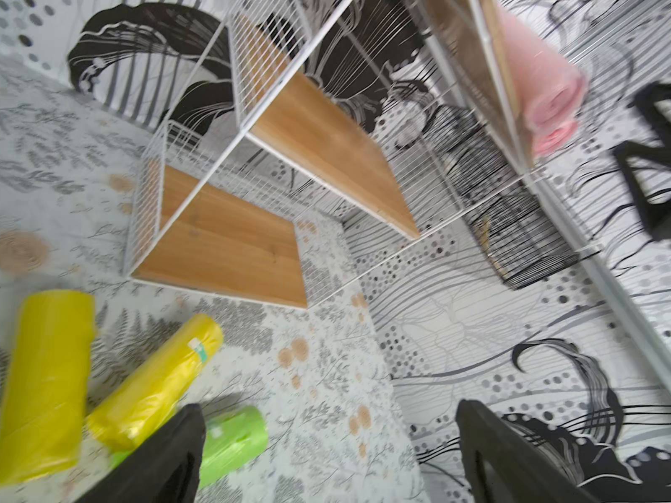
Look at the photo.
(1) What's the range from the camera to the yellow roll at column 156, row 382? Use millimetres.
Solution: 263 millimetres.
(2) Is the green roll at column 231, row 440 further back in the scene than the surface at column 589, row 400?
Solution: No.
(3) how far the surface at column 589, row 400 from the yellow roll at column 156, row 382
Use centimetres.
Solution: 66.7 centimetres.
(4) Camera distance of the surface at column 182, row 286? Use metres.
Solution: 0.370 metres.
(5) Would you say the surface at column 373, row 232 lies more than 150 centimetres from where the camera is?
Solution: No.
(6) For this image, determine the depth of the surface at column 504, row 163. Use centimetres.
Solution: 62.7 centimetres.
